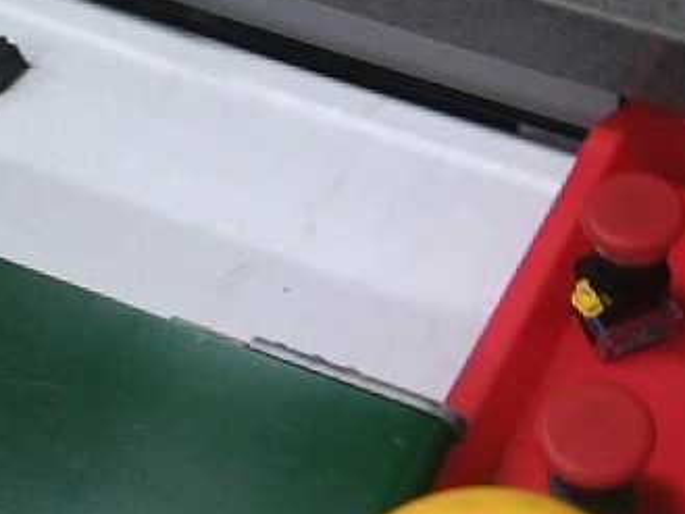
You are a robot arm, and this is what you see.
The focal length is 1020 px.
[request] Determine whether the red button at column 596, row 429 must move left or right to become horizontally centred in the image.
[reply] Left.
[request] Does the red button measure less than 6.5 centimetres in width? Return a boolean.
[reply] True
